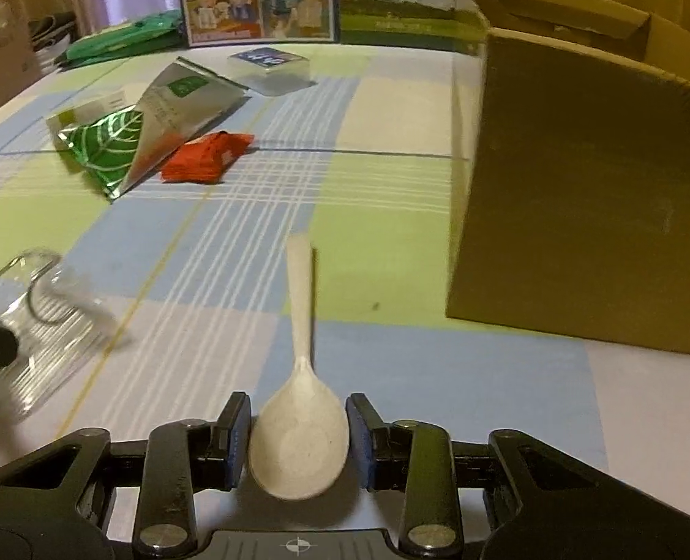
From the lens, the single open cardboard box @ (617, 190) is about 15 cm away.
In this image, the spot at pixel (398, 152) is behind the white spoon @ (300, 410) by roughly 20 cm.
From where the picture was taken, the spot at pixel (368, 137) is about 36 cm away.
